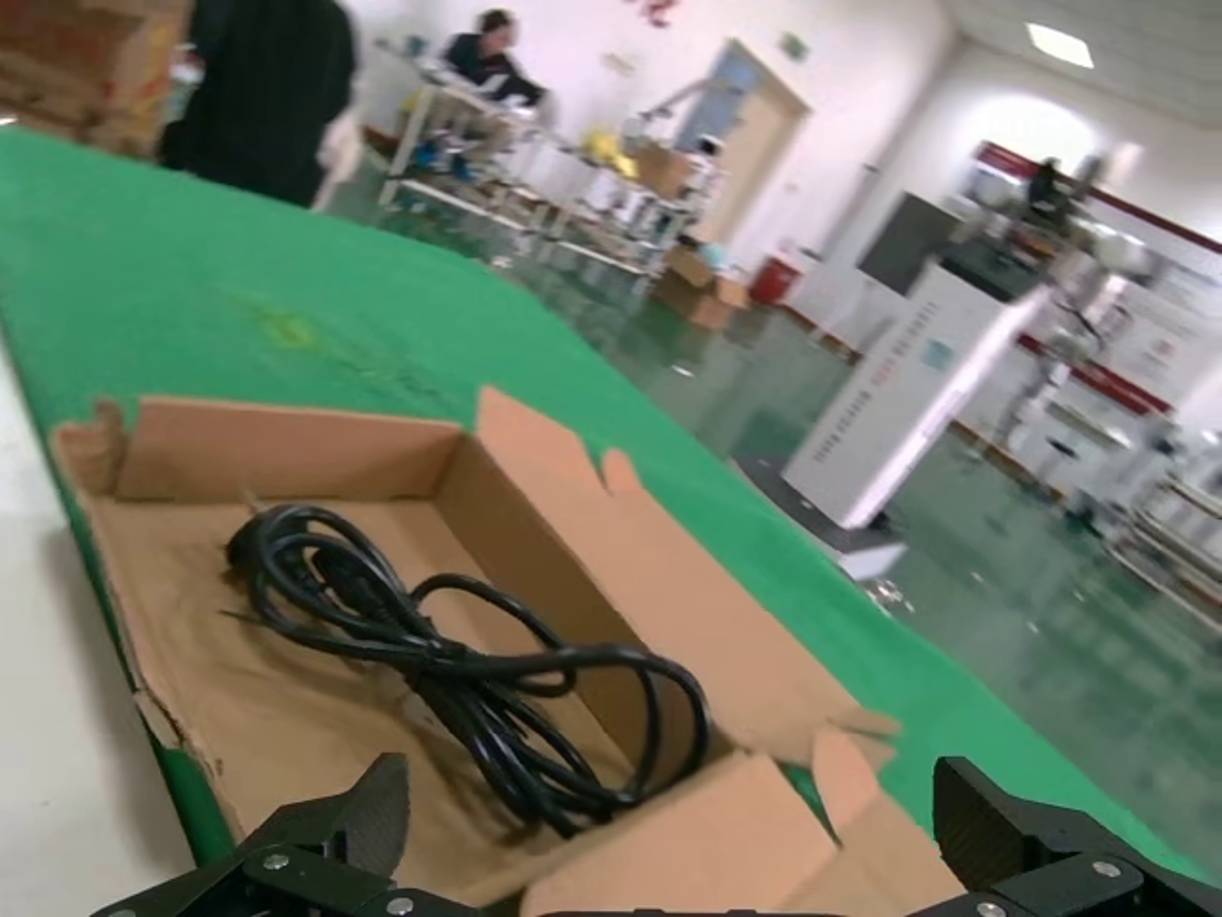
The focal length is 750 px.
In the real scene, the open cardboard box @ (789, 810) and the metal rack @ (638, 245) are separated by 546.9 centimeters, point to point.
